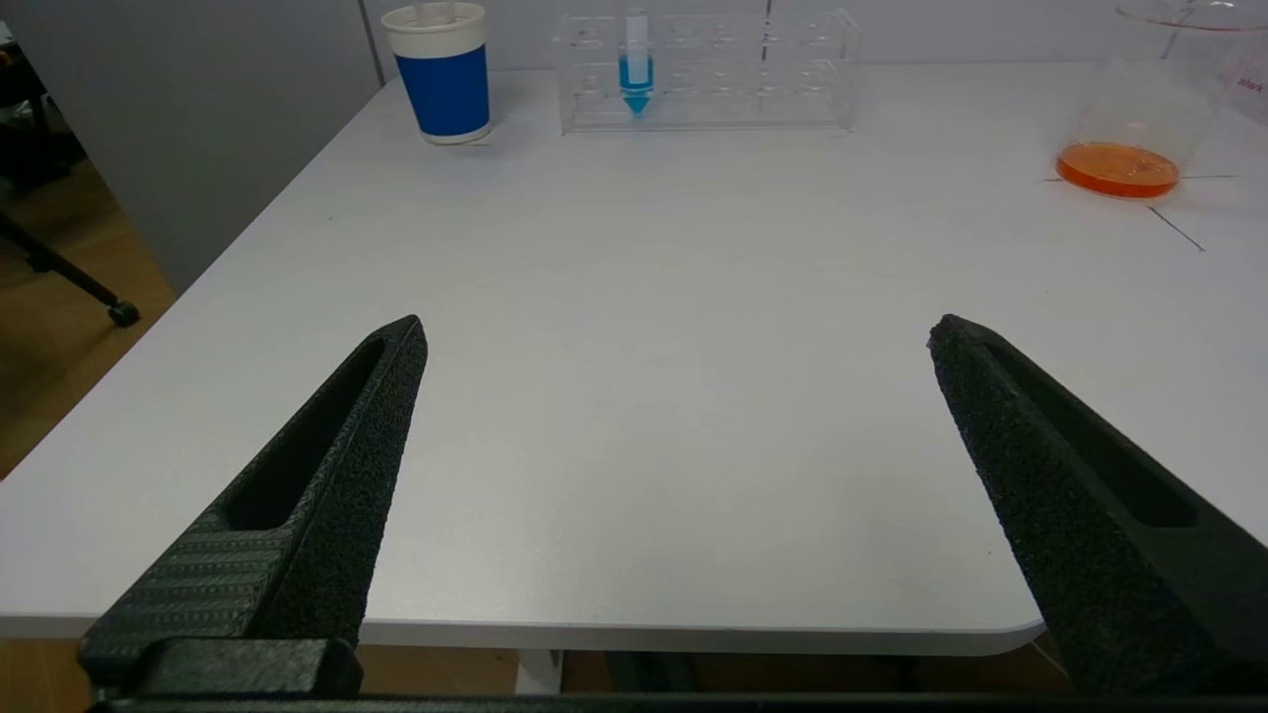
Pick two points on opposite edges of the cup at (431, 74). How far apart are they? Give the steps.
Real size ≈ 6.7 cm
Opposite edges: (401, 77), (487, 70)
Size in pixels = √((487 - 401)² + (77 - 70)²) = 86 px
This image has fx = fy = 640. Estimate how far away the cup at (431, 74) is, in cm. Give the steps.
Depth = focal length · real size / size in pixels = 640 · 6.7 / 86 = 49.9 cm
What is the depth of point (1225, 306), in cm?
33.6
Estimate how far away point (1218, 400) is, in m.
0.285
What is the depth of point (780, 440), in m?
0.276
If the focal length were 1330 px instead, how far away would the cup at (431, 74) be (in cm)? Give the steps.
Depth = focal length · real size / size in pixels = 1330 · 6.7 / 86 = 103.6 cm
